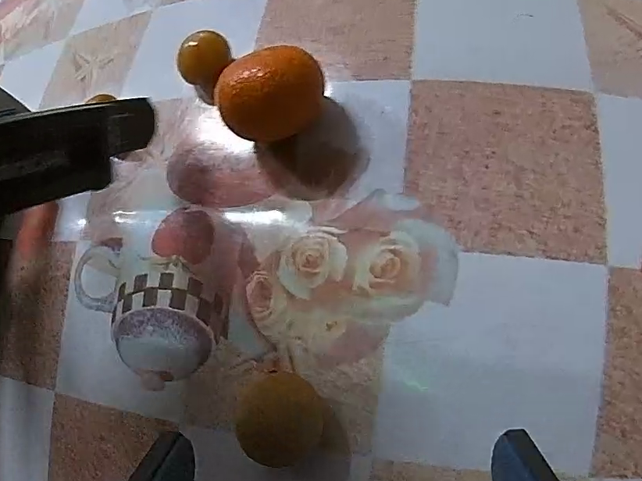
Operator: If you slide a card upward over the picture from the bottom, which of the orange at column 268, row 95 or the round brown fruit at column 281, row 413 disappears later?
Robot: the orange
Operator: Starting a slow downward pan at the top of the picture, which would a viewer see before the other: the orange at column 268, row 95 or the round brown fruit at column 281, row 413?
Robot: the orange
